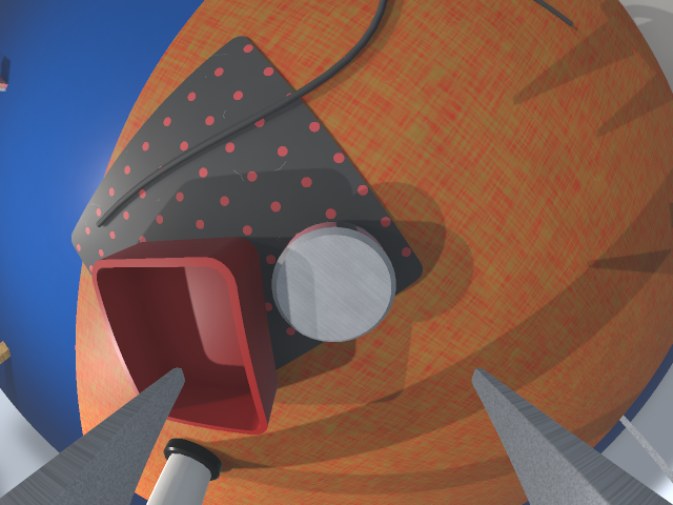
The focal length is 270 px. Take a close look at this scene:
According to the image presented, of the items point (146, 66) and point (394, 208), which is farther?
point (146, 66)

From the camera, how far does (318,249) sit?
0.564ft

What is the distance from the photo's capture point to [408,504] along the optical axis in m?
0.34

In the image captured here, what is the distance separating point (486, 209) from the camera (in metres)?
0.20

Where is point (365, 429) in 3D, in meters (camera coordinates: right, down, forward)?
(0.033, 0.202, 0.266)

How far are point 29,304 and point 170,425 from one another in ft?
6.09

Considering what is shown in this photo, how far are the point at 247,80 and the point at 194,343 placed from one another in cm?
23.5

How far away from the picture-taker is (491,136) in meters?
0.18

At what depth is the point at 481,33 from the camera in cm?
15.9

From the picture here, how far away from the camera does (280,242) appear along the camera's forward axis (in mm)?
206

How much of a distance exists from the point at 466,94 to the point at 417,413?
1.045ft

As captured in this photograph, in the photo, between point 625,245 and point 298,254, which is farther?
point 625,245

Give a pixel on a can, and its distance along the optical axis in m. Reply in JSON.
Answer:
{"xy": [333, 282], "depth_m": 0.178}

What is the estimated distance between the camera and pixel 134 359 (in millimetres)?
189

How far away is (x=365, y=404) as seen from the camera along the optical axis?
0.833 ft

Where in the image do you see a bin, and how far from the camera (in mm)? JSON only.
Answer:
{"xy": [194, 327], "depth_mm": 223}

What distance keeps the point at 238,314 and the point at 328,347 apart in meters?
0.10

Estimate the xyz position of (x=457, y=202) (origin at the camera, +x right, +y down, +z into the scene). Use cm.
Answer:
(9.6, -4.0, 20.0)

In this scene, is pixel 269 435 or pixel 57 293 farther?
pixel 57 293
